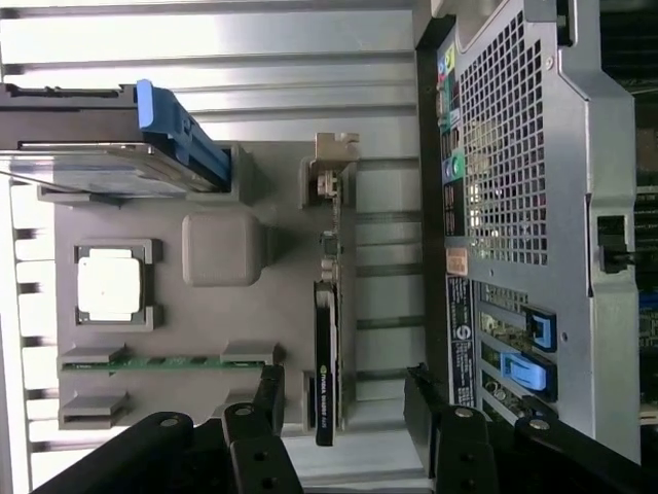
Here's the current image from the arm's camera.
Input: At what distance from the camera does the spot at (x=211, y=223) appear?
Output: About 0.156 m
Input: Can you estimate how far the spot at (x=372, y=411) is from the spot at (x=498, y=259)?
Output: About 0.164 m
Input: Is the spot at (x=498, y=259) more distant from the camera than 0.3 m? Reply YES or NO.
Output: NO
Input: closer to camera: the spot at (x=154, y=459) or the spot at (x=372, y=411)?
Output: The spot at (x=154, y=459)
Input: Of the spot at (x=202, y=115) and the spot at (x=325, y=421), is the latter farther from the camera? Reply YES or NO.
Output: NO
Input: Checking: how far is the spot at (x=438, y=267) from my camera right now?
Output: About 0.291 m
